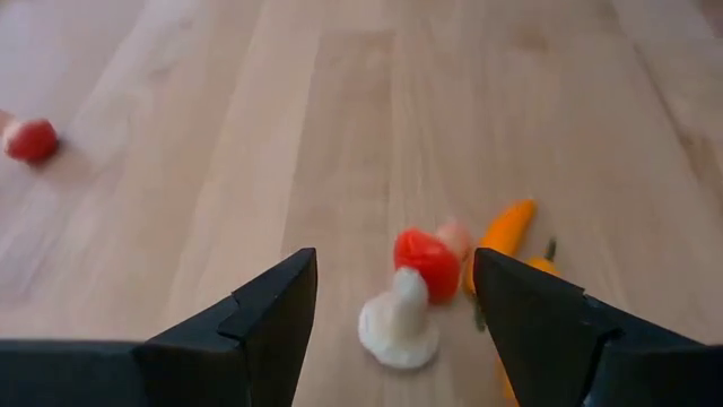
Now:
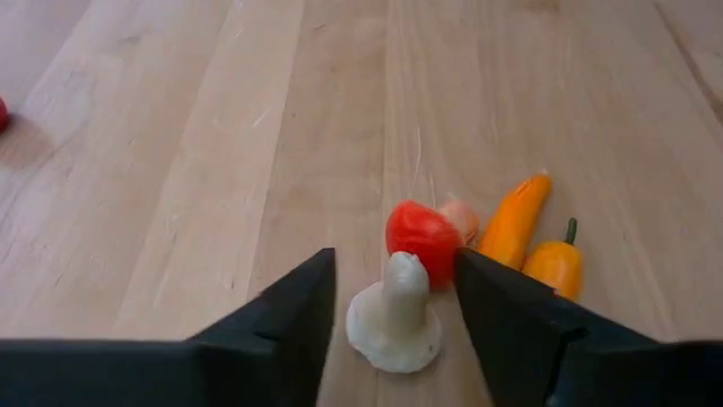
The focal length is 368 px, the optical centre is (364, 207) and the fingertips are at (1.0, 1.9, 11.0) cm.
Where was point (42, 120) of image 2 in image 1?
[86, 144]
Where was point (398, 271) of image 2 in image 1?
[402, 285]
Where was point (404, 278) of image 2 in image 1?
[407, 291]
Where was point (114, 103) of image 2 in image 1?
[149, 129]
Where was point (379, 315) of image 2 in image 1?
[386, 320]
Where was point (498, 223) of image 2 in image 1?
[488, 243]
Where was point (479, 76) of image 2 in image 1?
[474, 109]
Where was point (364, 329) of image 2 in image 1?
[373, 331]
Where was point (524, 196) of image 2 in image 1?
[512, 219]
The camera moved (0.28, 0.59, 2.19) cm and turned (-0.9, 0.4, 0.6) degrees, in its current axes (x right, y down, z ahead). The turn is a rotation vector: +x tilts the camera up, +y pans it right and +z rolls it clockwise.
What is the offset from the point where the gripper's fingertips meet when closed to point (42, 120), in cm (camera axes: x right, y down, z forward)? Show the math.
Same point in image 1: (86, 144)
Lens distortion: small
With the camera's turn undone = (86, 144) rotated by (0.9, -0.4, -0.6) degrees = (80, 141)
Shift in x = 80 - 42 = 38 px
Pixels from centre = 80 - 364 = -284 px
Depth = (focal length * move right - pixels from centre * move ahead) / shift = (368 * 0.28 - (-284) * 2.19) / 38 = (103.04 - (-621.96)) / 38 = 725 / 38 = 19.1 cm
Right of the camera ~ -17.0 cm
Down from the camera ~ -4.6 cm
From the fingertips = (right, down, depth) - fingertips = (-17.0, -4.6, 19.1) - (1.0, 1.9, 11.0) = (-18.0, -6.5, 8.1) cm
Is that point where the fingertips would close? no
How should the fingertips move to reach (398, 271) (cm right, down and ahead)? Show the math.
Same point in image 1: (402, 285)
Lens distortion: small
With the camera's turn undone = (402, 285) rotated by (0.9, -0.4, -0.6) degrees = (400, 279)
Shift in y = 279 - 271 = 8 px, too small to triangulate
Depth ~ 9.9 cm
Right of the camera = (x - centre x) * depth / focal length = (398 - 364) * 9.9 / 368 = 0.9 cm
Down from the camera = (y - centre y) * depth / focal length = (271 - 207) * 9.9 / 368 = 1.7 cm
From the fingertips = (right, down, depth) - fingertips = (0.9, 1.7, 9.9) - (1.0, 1.9, 11.0) = (-0.1, -0.2, -1.1) cm
Is that point where the fingertips would close? yes
